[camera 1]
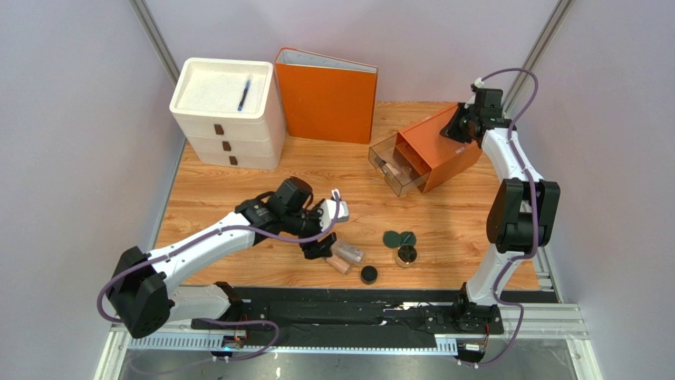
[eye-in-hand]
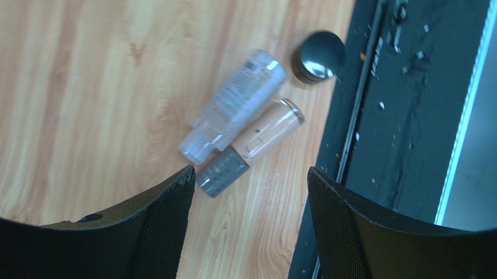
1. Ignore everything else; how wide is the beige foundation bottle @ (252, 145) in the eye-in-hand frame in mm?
29 mm
